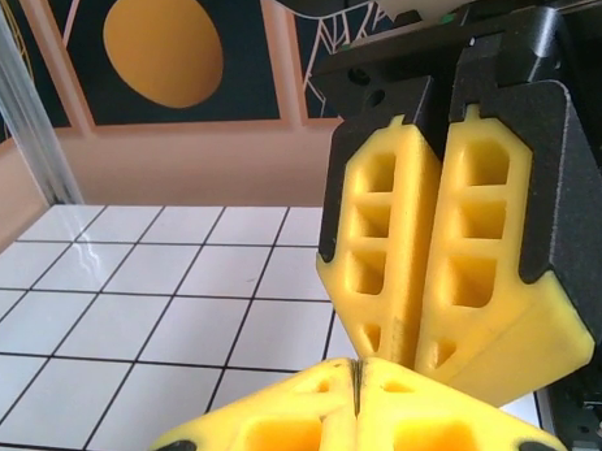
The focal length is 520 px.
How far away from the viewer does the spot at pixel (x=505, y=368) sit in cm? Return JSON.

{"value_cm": 9.9}

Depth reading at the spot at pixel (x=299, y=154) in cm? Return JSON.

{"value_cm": 78.9}

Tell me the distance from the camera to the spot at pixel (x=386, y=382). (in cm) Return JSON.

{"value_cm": 8.2}

